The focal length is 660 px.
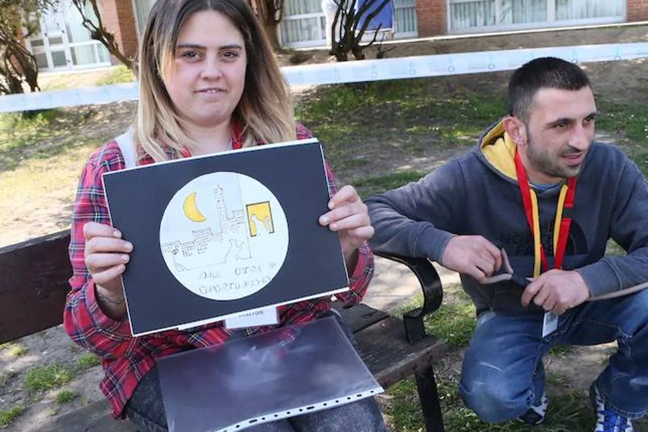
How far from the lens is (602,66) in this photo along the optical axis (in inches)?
407

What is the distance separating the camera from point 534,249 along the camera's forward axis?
2.41 metres

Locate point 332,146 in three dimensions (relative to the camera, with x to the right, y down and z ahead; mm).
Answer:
(108, -859, 8202)

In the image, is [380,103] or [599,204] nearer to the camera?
[599,204]

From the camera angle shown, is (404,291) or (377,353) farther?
(404,291)

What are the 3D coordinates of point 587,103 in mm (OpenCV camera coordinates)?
(913, -390, 2254)

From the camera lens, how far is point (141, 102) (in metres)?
1.98

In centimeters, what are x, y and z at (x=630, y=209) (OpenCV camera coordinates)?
(112, -2, 236)

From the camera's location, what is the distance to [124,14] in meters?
18.2

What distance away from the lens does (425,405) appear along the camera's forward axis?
2.44 metres

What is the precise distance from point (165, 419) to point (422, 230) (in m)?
1.06

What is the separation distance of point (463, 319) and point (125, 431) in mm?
2108

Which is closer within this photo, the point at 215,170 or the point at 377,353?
the point at 215,170

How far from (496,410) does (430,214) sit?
0.76 metres

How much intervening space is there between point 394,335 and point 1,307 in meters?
1.36

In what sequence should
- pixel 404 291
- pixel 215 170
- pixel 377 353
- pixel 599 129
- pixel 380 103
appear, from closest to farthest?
pixel 215 170, pixel 377 353, pixel 404 291, pixel 599 129, pixel 380 103

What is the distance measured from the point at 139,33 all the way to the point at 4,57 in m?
12.6

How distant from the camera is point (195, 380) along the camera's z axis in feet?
6.06

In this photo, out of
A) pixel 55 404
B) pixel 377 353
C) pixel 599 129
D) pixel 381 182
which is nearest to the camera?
pixel 377 353

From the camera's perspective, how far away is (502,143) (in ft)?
8.05

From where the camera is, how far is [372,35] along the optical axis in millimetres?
14955

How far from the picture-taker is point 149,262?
1681mm

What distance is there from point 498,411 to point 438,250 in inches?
25.3
